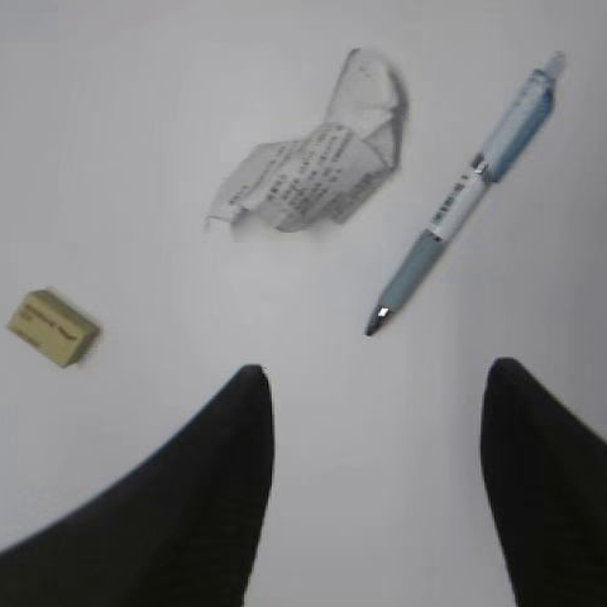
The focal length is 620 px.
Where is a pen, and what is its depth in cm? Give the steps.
Position in the image: (526, 114)
Opposite edges: (376, 331), (564, 59)
Apparent size = √((564 - 376)² + (331 - 59)²) = 331 px
Physical size ≈ 13.9 cm
Depth = focal length · physical size / apparent size = 620 · 13.9 / 331 = 26.0 cm
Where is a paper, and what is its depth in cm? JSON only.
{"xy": [299, 182], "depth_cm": 23.5}
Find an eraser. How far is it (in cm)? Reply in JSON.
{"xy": [43, 319], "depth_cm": 27.6}
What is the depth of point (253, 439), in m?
0.10
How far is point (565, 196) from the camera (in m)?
0.27
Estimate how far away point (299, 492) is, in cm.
29.1
